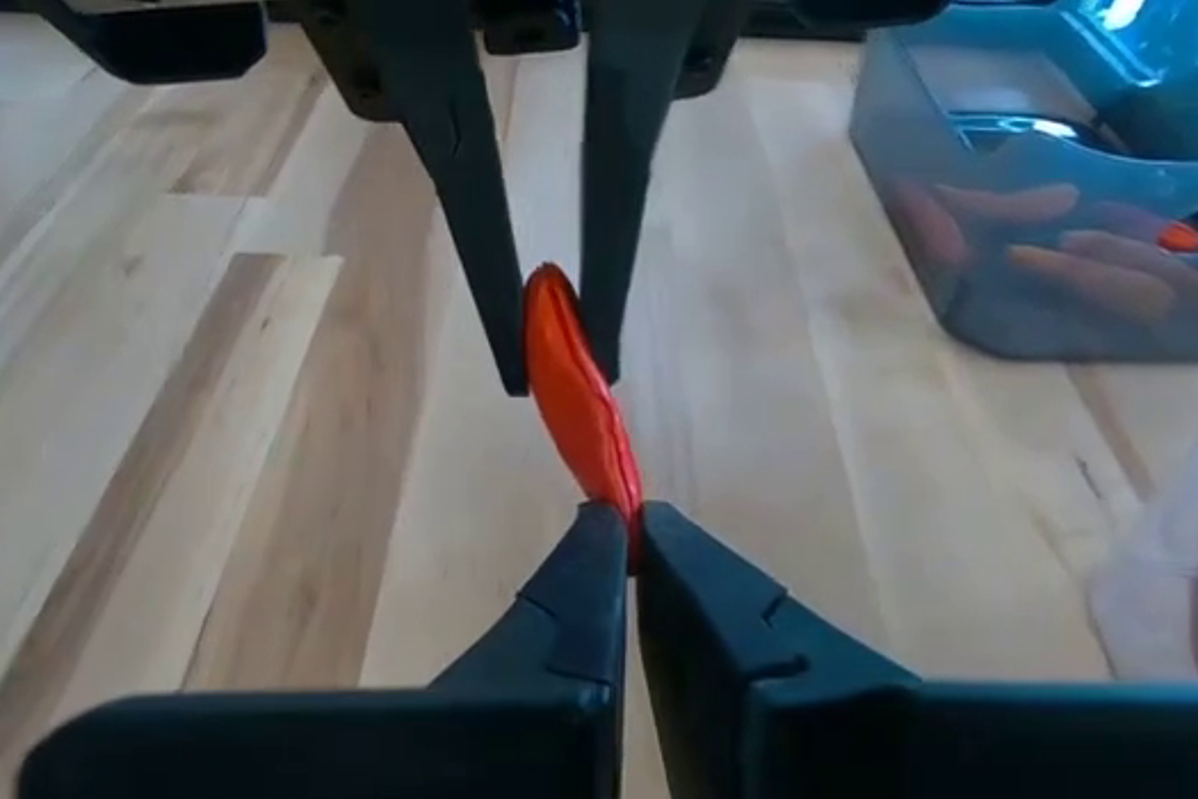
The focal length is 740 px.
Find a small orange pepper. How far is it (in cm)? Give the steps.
Pixel: (573, 398)
Opposite edges: (551, 431), (617, 405)
Size in the image = √((617 - 551)² + (431 - 405)²) = 71 px
True size ≈ 1.1 cm
Distance from the camera = focal length · true size / size in the image = 740 · 1.1 / 71 = 11.5 cm
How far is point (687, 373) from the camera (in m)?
0.254
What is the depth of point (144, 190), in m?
0.319
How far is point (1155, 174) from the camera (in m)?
0.202
